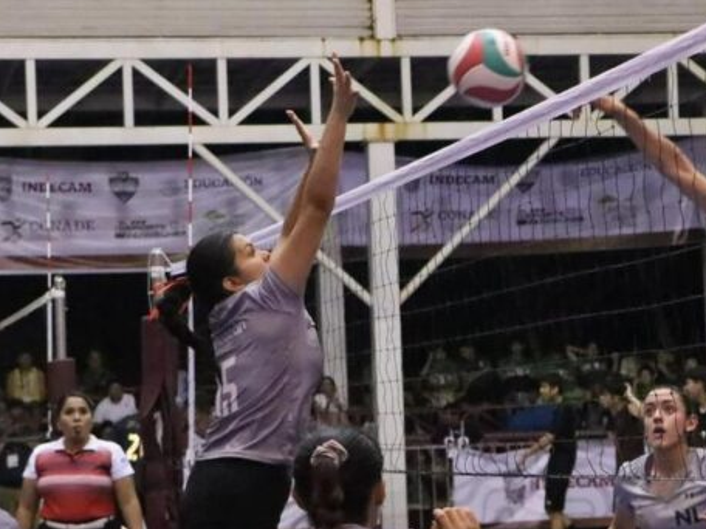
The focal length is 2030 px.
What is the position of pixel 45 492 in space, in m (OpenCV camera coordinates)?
(-1.72, 1.28, 11.44)

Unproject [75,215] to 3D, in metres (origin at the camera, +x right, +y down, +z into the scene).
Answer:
(-2.78, -0.49, 20.53)

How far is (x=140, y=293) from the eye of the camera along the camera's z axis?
2652 cm

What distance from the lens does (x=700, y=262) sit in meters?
22.4

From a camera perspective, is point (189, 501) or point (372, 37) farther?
point (372, 37)

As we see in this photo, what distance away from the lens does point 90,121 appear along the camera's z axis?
2433 cm

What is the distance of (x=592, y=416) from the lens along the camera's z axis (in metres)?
21.4

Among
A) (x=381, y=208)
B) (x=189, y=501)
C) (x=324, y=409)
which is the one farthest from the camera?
(x=381, y=208)

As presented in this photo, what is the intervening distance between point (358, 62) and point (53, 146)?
3311mm

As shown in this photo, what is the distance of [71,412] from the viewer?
37.0 feet

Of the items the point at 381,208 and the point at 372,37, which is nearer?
the point at 381,208

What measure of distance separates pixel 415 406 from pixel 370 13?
13.5 feet

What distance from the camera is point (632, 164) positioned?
66.0 feet

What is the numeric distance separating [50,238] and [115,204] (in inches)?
38.0

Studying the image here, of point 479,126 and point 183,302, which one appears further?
point 479,126

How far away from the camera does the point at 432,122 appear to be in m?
21.5

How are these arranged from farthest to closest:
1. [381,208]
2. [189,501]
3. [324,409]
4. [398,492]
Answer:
1. [398,492]
2. [381,208]
3. [324,409]
4. [189,501]

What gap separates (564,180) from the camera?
821 inches

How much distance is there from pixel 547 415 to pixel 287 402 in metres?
14.8

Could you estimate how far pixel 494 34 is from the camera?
878 cm

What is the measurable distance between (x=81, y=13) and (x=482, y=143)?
44.6 feet

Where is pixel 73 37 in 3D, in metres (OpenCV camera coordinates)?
(-2.83, -2.30, 20.80)

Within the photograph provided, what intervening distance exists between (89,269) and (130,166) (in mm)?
1127
